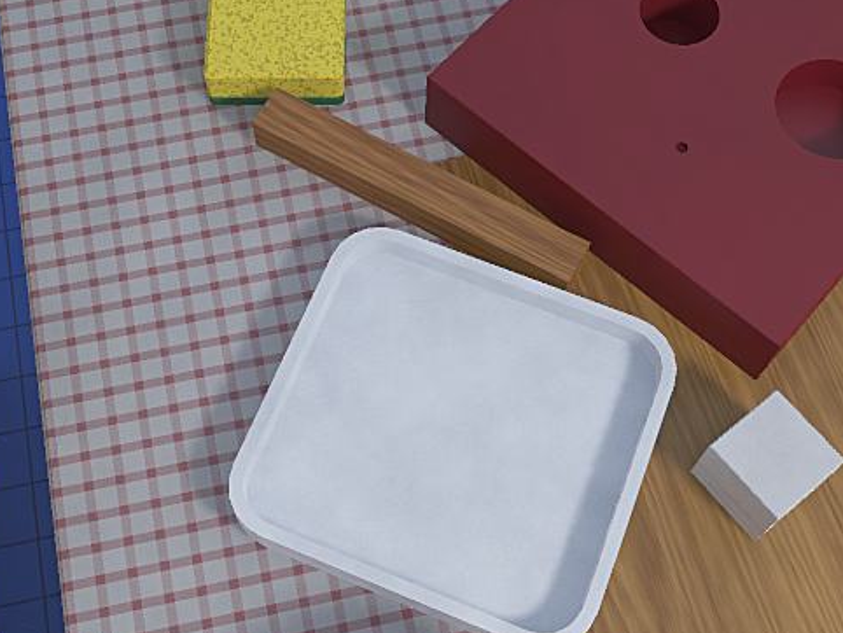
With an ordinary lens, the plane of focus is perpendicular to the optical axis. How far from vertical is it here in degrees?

68

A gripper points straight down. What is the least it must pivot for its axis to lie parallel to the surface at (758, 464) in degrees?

90

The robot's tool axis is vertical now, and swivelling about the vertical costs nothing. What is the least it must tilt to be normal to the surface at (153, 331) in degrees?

0

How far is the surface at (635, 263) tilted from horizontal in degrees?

90

